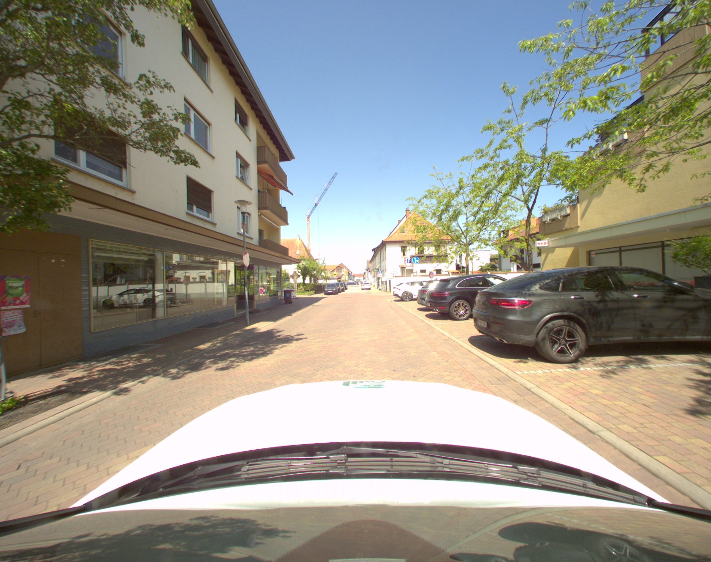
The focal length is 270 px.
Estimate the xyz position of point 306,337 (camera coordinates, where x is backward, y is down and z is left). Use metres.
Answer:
(-7.48, 1.61, 1.52)

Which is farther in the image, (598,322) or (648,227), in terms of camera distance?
(648,227)

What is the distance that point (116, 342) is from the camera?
6637 mm

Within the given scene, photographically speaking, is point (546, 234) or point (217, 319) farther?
point (546, 234)

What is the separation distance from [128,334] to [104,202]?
3.80 m

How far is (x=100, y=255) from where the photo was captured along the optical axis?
6480mm

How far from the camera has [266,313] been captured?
13755mm

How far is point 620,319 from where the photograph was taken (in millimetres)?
4412

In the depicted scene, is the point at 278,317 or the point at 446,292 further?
the point at 278,317

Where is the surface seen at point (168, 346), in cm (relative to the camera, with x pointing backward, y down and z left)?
(-689, 170, 498)

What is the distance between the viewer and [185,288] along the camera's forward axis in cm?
1234

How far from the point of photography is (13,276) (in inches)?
186

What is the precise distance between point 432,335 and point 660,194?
13.2 metres

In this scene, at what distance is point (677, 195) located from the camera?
36.5ft

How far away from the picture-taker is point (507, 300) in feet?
15.7

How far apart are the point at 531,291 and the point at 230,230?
12.6 metres

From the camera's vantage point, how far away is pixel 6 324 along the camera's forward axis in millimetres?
4593

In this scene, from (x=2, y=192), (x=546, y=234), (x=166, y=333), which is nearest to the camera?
(x=2, y=192)

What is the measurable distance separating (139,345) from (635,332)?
35.1 ft

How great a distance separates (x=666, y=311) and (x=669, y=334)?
40 centimetres

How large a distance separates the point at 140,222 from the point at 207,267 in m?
7.23

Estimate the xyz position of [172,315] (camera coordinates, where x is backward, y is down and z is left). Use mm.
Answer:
(-8669, 1151, 6133)

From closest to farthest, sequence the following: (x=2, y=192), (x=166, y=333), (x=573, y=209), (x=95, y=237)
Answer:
(x=2, y=192), (x=95, y=237), (x=166, y=333), (x=573, y=209)
